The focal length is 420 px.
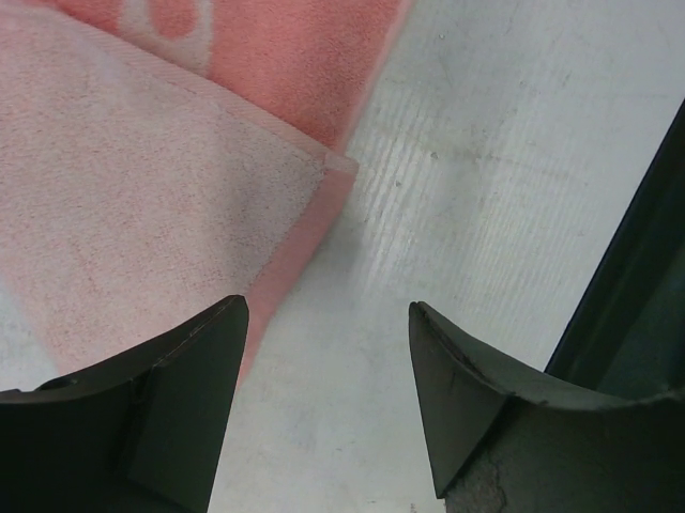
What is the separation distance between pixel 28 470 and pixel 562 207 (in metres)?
0.222

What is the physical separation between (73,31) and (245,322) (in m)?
0.131

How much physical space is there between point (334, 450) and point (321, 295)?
0.321ft

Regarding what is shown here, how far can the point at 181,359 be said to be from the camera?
3.63 inches

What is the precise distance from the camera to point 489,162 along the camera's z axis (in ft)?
0.644

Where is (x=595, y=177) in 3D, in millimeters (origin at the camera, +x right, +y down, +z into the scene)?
(125, -41, 204)

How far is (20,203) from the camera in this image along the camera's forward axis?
0.590 feet

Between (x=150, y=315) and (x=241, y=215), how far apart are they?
0.068m

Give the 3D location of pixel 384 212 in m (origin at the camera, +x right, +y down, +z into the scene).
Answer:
(0.021, -0.023, 0.199)

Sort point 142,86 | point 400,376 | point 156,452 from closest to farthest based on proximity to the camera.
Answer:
1. point 156,452
2. point 142,86
3. point 400,376

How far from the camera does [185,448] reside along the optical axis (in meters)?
0.095

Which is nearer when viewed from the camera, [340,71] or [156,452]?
[156,452]

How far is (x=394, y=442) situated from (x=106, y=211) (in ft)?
0.641

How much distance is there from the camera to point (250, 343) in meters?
0.214

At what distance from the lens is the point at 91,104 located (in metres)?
0.170

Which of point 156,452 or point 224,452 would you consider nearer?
point 156,452

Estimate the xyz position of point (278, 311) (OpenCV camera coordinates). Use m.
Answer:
(-0.031, 0.025, 0.209)

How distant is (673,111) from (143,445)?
252mm

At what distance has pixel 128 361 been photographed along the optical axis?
0.289ft

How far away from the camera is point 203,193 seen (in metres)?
0.187

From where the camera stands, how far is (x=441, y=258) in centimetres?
21.0

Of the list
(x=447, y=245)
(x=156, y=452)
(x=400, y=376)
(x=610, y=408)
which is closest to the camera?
(x=610, y=408)

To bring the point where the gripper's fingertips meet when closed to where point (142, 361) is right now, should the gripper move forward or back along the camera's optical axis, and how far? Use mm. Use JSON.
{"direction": "back", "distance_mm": 61}

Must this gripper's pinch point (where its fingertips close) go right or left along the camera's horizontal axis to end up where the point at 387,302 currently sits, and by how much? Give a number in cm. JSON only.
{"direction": "right", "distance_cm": 2.9}

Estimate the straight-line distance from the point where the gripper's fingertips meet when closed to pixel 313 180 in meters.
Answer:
0.068

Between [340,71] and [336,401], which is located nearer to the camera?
[340,71]

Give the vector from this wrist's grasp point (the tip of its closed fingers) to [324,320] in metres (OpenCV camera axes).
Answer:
(-0.003, 0.013, 0.064)
